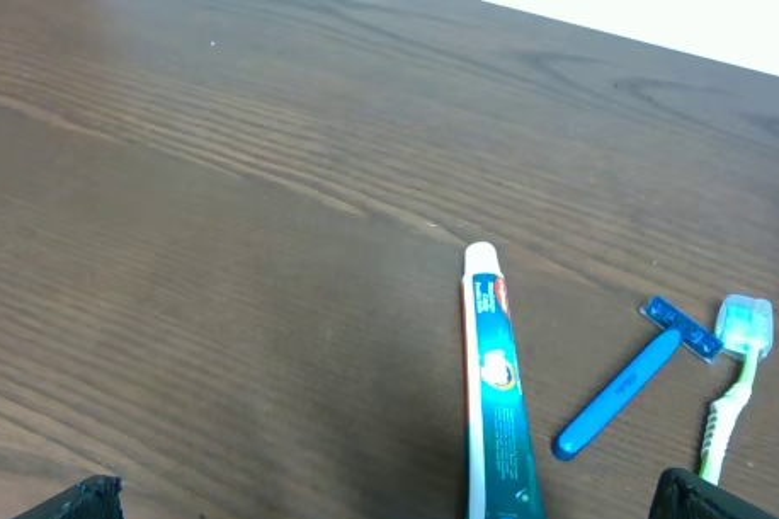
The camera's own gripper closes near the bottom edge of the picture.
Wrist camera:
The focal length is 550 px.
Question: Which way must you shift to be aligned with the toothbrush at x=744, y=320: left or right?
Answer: right

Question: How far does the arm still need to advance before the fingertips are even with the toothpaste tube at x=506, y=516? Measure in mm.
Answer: approximately 82 mm

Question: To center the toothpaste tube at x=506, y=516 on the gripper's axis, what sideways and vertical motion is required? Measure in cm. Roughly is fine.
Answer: right by 5 cm; down by 9 cm

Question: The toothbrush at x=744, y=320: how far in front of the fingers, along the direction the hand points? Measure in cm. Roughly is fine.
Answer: approximately 18 cm

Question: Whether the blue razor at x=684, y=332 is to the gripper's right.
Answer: yes

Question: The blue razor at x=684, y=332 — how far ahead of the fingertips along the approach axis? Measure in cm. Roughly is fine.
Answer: approximately 17 cm

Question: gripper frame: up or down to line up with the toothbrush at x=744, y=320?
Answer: down

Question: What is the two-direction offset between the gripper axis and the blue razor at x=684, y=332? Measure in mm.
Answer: right by 156 mm; down by 62 mm

